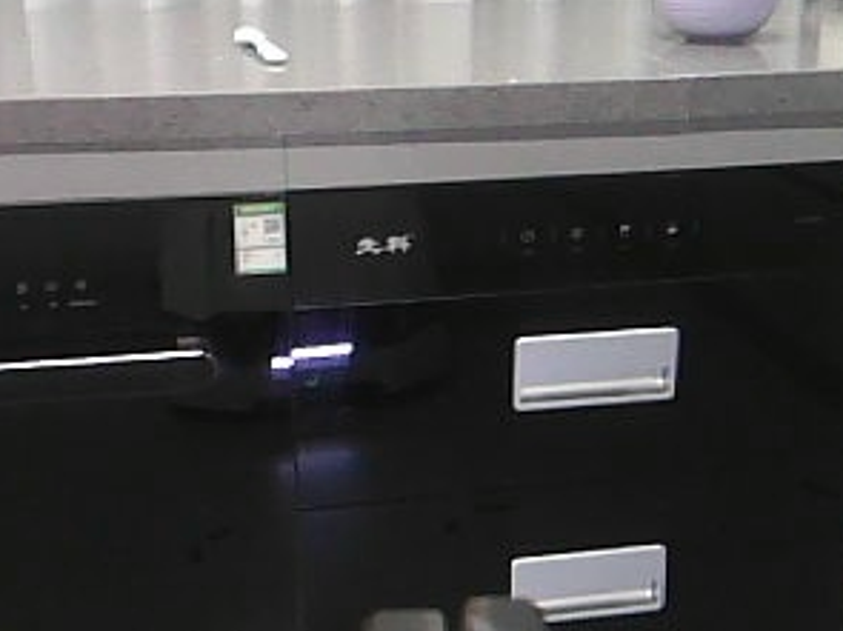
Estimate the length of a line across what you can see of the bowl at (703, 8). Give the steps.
Physical size ≈ 12.3 cm
Edge pixels: (658, 8), (772, 8)
Size in the image = 772 - 658 = 114 px
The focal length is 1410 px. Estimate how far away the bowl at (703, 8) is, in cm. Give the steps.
Depth = focal length · physical size / size in the image = 1410 · 12.3 / 114 = 152.1 cm
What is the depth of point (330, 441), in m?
1.30
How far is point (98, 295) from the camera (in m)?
1.21
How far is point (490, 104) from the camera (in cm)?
121.2
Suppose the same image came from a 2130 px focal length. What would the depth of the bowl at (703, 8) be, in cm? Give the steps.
Depth = focal length · physical size / size in the image = 2130 · 12.3 / 114 = 229.8 cm
